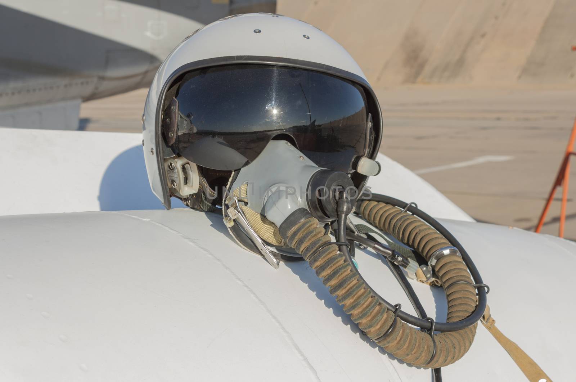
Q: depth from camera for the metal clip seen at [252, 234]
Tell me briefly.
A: Depth: 845 millimeters.
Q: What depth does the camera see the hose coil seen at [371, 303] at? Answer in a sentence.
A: That's 778 millimeters.
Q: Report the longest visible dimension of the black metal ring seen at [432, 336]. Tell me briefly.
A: Looks like 49 millimeters.
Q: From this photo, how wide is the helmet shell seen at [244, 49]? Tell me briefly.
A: Looks like 241 millimeters.
